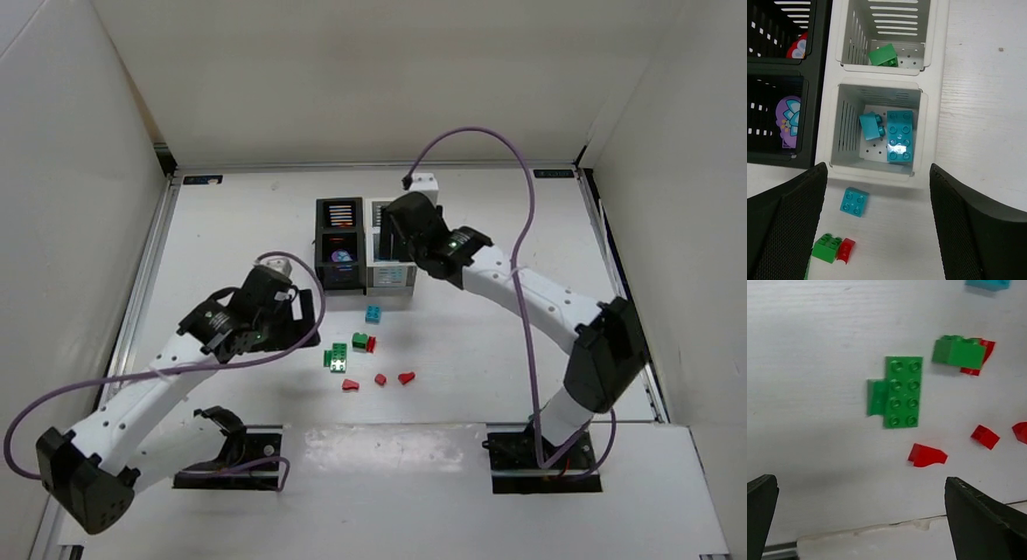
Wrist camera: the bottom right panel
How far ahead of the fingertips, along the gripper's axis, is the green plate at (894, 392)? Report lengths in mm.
125 mm

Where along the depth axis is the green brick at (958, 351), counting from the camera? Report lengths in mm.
245 mm

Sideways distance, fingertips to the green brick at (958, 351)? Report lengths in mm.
right 76 mm

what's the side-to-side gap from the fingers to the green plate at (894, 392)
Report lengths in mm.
right 26 mm

